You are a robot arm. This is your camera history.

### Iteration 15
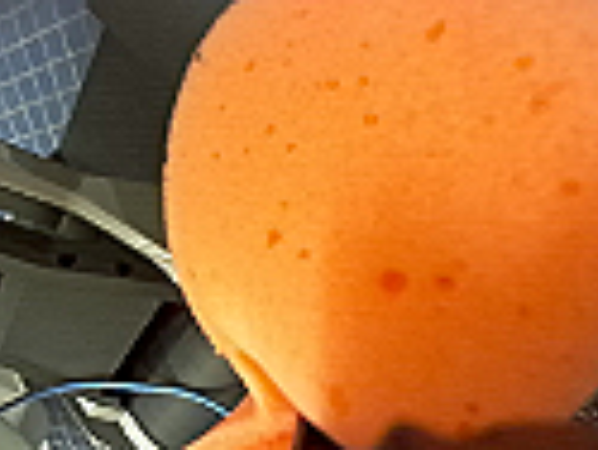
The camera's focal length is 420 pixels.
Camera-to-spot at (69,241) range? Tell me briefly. Roughly 9.2 inches from the viewpoint.
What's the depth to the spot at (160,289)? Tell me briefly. Estimated at 9.5 inches.
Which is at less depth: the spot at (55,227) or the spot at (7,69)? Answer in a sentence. It's the spot at (55,227).

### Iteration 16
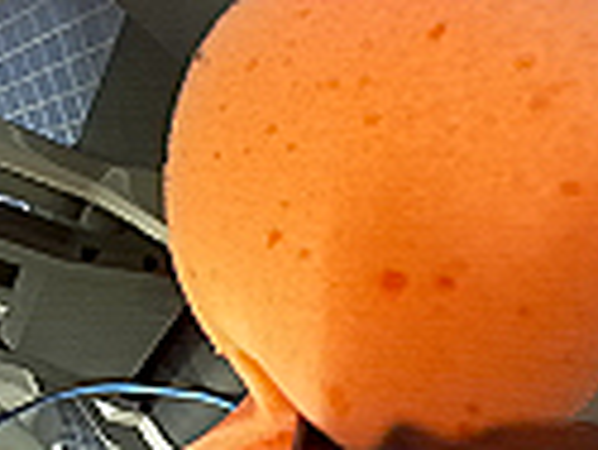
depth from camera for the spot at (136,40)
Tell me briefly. About 15.8 inches from the camera.
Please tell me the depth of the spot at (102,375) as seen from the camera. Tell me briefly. 10.3 inches from the camera.
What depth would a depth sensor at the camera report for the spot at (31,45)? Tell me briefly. Approximately 29.8 inches.
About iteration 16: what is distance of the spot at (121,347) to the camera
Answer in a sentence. The depth is 9.8 inches.

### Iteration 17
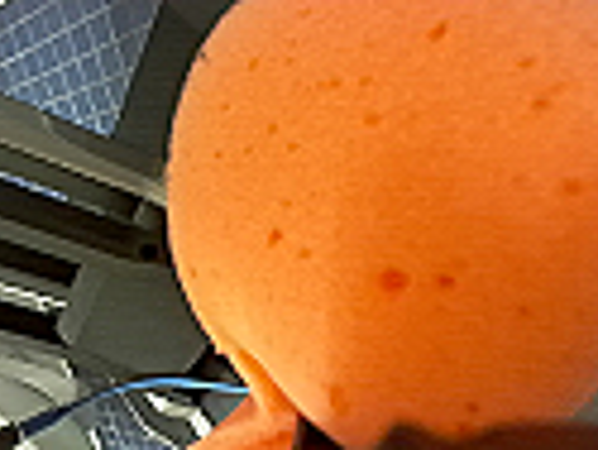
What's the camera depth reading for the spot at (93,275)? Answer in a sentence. The spot at (93,275) sits about 8.4 inches away.
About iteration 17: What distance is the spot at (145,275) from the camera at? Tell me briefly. Estimated at 8.3 inches.
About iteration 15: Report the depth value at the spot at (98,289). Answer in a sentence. It's 9.1 inches away.
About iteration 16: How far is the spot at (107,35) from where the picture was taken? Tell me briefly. Maybe 26.9 inches.
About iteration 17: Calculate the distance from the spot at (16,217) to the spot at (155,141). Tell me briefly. Approximately 10.1 inches.
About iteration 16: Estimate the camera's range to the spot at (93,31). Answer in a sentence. It's about 27.2 inches away.
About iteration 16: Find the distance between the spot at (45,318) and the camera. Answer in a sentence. I'd say 8.9 inches.
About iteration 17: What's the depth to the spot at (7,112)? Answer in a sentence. It's 8.1 inches away.
